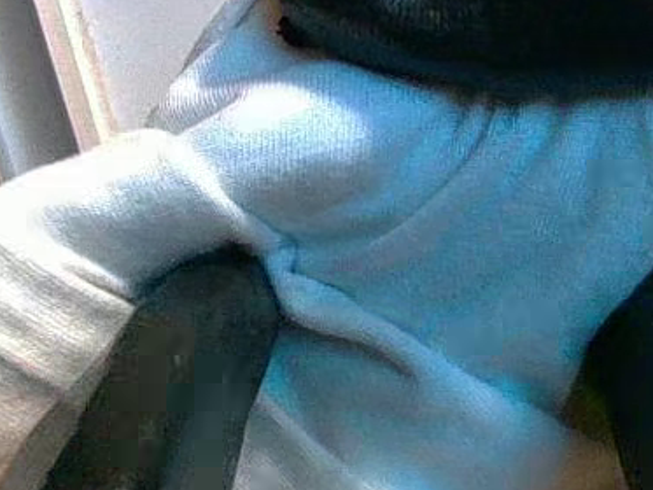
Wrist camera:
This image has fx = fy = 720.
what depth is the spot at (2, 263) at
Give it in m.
0.089 meters, roughly.
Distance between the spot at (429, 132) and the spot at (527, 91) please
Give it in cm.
Approximately 1.1 centimeters.
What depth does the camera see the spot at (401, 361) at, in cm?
Looks like 8.9 centimeters.
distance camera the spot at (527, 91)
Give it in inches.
Somewhere near 2.9 inches.
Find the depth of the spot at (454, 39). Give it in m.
It's about 0.072 meters away.
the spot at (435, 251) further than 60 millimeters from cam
Yep
